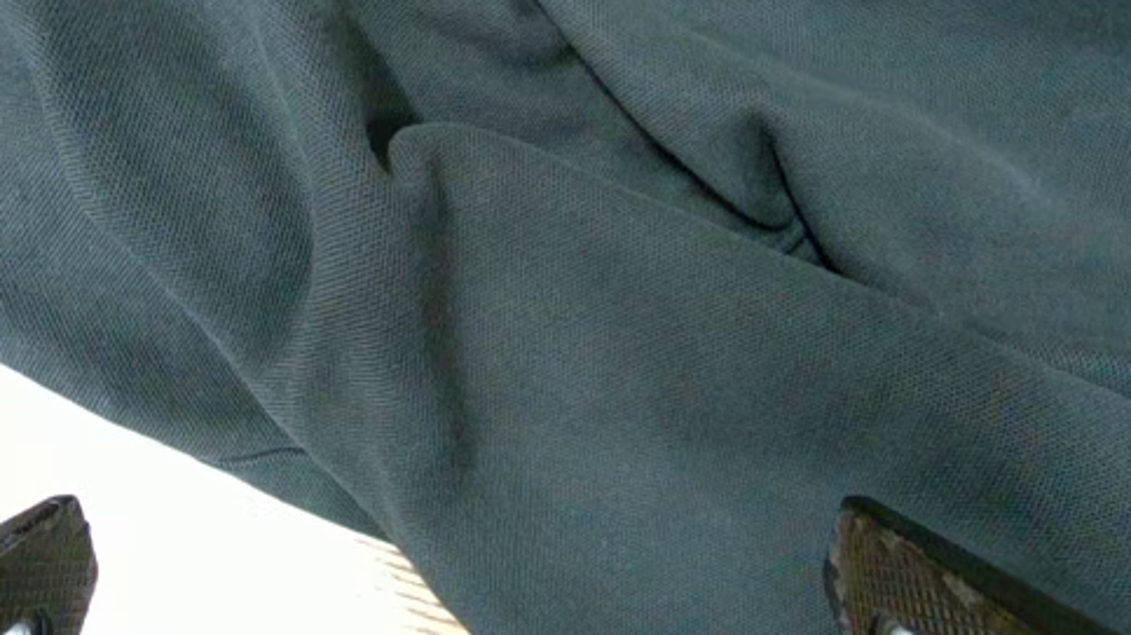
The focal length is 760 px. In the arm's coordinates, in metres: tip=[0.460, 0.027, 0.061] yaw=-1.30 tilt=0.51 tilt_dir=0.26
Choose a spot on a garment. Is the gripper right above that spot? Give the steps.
Garment: pixel (593, 195)
Spot straight below the gripper: (461, 451)
Offset right in the image ≈ 0.026 m
Offset up in the image ≈ 0.051 m
Image right, in the arm's axes = (cos(yaw), sin(yaw)) = (cos(-1.30), sin(-1.30)) = (0.267, -0.964)
Image up, in the arm's axes = (-sin(yaw), cos(yaw)) = (0.964, 0.267)
Move = offset right × image right + offset up × image up = 0.026 × (0.267, -0.964) + 0.051 × (0.964, 0.267) = (0.056, -0.011) m
Target = tip + move = (0.460, 0.027) + (0.056, -0.011) = (0.516, 0.016) m
Distance to move = √(0.056² + (-0.011)²) = 0.057 m
Lined up (within 0.02 m)? 0.057 ≥ 0.02, so no
